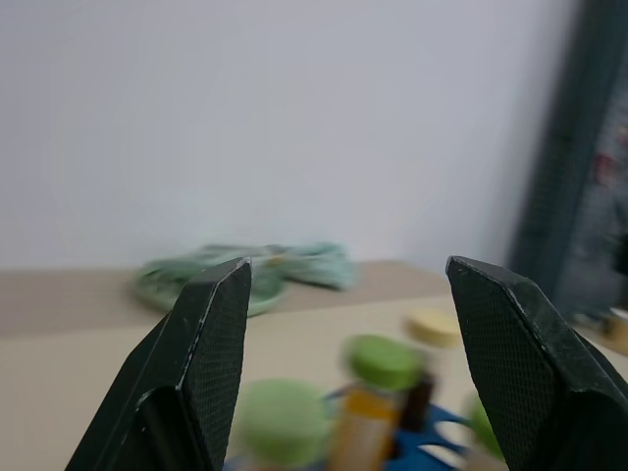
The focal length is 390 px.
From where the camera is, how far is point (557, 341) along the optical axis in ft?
0.209

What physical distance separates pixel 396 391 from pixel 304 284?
1.642ft

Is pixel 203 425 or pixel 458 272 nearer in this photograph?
pixel 203 425

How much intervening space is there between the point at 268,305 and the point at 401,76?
56.9 centimetres

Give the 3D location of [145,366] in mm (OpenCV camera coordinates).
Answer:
(-27, 21, 62)

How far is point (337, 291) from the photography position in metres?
0.671

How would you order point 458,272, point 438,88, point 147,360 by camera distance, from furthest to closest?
1. point 438,88
2. point 458,272
3. point 147,360

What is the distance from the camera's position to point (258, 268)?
592mm

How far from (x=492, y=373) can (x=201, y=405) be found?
5.6cm

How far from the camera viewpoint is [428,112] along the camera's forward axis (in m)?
0.871

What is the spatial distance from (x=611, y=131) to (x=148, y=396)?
1.255 m

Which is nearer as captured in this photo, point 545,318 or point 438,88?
point 545,318

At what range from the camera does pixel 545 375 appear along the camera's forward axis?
0.062m

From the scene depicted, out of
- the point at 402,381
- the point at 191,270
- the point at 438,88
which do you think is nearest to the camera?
the point at 402,381

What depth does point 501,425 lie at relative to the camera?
7.4cm

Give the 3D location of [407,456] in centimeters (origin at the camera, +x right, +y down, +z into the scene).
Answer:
(5.2, 12.6, 22.1)

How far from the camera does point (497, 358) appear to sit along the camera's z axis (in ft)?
0.249

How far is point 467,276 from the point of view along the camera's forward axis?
0.301ft

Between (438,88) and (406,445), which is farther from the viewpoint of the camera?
(438,88)

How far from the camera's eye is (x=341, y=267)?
74.2cm

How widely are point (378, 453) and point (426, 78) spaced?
2.674 ft

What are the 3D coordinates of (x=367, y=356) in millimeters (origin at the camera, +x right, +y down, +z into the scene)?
(24, 56, 183)

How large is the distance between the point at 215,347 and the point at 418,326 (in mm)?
180
